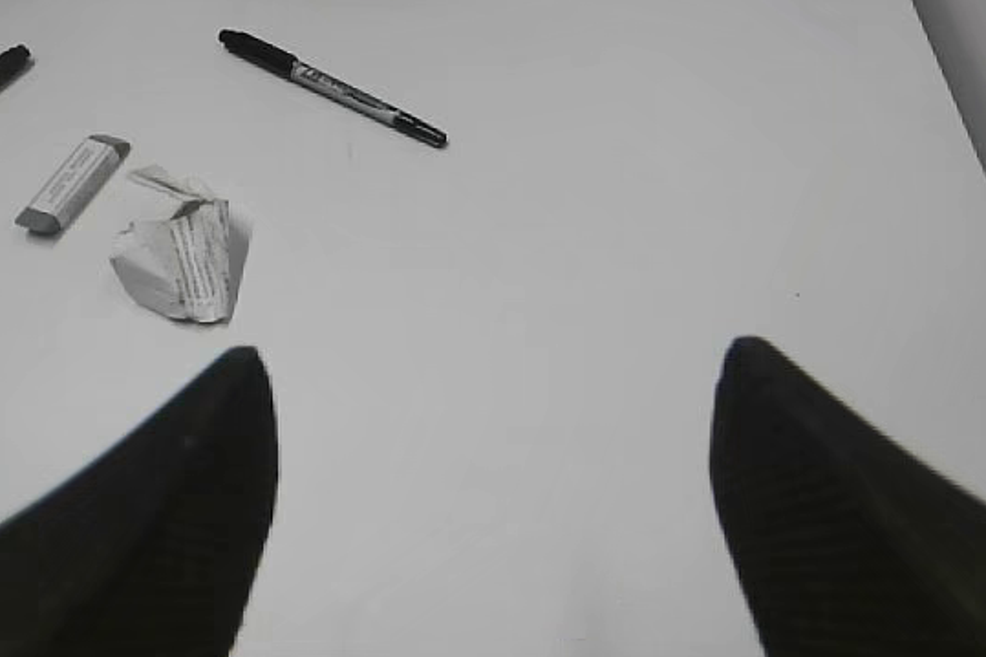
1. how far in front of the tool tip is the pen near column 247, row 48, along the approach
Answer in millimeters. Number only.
373
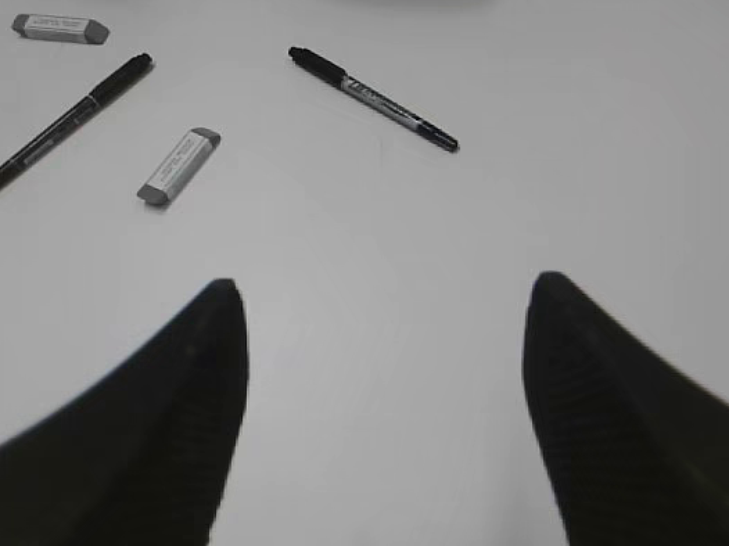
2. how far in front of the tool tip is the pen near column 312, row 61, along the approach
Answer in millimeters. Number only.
359
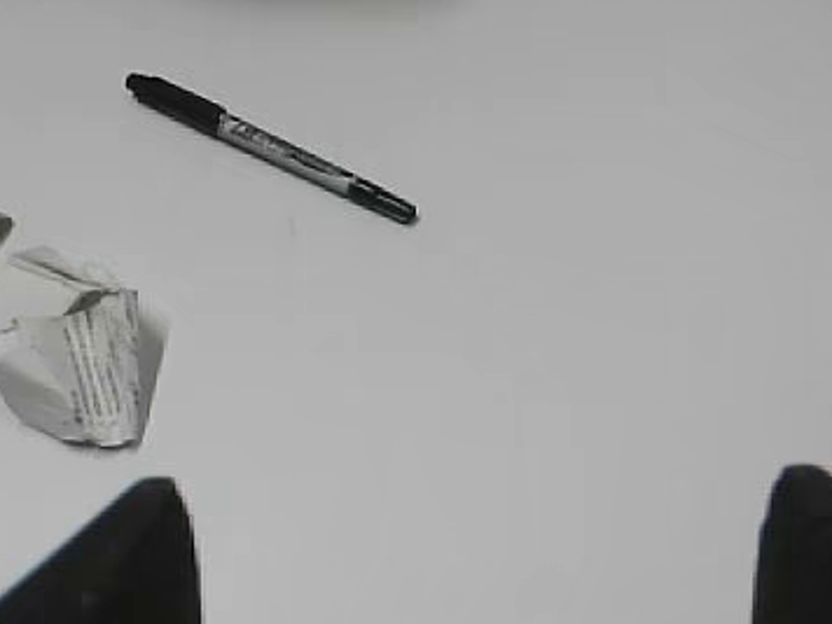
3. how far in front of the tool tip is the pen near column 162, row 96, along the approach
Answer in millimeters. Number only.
374
